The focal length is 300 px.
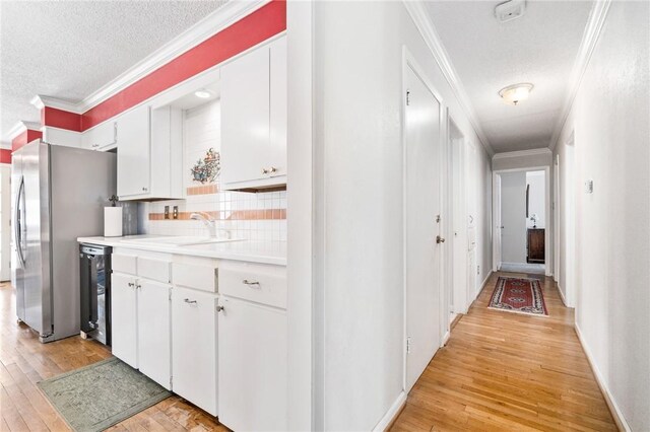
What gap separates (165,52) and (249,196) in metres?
1.55

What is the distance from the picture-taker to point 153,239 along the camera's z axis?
2465 millimetres

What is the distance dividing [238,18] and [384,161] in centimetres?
159

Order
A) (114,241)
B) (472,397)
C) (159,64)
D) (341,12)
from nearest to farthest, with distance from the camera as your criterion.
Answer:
(341,12) < (472,397) < (114,241) < (159,64)

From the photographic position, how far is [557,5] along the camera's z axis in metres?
1.89

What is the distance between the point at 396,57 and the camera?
1.66 metres

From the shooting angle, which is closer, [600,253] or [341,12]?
[341,12]

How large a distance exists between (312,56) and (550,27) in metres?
2.09

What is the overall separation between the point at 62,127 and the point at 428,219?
4.45 m

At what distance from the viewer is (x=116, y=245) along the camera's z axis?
2.34m

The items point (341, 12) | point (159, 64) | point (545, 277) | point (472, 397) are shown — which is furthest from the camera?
point (545, 277)

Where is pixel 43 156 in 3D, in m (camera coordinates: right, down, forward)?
(-2.60, -0.55, 2.80)

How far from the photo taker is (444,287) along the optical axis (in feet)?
8.59

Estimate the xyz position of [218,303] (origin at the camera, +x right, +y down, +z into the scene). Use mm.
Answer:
(-530, 439, 1514)

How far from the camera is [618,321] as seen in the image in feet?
5.32

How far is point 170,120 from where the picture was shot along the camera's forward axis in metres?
2.86

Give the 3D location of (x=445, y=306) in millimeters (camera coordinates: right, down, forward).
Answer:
(1061, 802, 2674)

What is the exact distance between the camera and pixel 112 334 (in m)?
2.40

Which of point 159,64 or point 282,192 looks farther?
point 159,64

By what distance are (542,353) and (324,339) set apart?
233 cm

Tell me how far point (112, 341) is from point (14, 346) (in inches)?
43.0

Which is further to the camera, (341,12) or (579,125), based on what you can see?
(579,125)

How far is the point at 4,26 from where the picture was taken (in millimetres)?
2318
